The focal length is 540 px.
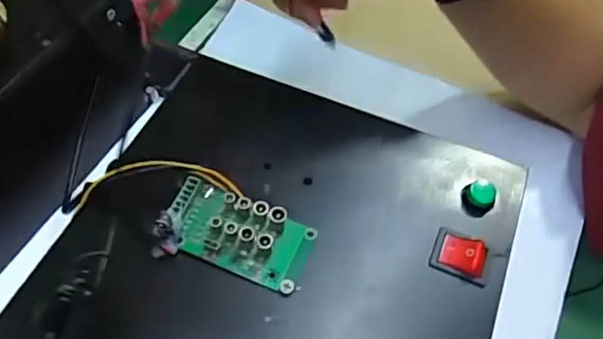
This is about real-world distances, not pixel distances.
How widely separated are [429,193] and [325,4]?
14.5 cm

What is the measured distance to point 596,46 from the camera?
384 millimetres

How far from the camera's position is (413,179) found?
1.176 feet

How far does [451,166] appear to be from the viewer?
35.6 cm

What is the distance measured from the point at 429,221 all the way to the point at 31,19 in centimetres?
28.1

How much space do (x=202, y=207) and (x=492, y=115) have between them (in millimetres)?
270

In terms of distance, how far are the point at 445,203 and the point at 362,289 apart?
0.290 ft

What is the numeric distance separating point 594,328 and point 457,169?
228mm

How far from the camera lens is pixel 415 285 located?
39.4 centimetres

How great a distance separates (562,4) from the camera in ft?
1.167

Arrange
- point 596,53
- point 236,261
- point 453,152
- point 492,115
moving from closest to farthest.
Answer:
point 236,261 → point 453,152 → point 596,53 → point 492,115

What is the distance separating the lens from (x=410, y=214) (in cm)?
37.2

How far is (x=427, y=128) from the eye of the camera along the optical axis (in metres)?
0.444

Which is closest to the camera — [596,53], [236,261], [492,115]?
[236,261]

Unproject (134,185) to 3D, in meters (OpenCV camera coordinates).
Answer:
(-0.094, 0.009, 0.304)

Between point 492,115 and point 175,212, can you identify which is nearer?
point 175,212

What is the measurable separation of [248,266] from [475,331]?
0.207 metres

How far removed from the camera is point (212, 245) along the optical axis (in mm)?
281

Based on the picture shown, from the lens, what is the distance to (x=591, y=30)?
1.229ft

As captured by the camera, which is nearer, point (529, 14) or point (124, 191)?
point (124, 191)

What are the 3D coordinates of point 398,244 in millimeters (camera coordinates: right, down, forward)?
(69, 53, 382)

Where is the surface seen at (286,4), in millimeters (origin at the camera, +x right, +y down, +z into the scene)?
(-8, -94, 305)

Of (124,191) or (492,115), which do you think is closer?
(124,191)
